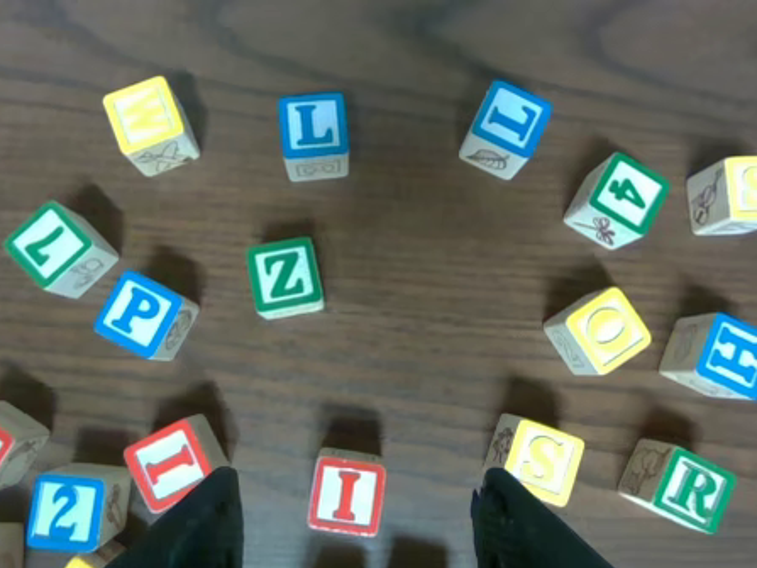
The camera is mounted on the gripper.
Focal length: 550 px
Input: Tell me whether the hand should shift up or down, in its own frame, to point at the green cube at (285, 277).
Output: down
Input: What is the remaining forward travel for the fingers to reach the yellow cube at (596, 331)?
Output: 0.142 meters
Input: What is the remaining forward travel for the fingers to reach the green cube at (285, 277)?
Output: 0.152 meters
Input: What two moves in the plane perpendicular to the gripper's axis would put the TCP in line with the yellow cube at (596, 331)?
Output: 0.107 meters right; 0.044 meters down
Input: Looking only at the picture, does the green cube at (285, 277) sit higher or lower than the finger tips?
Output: higher
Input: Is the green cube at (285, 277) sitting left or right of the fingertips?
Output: left
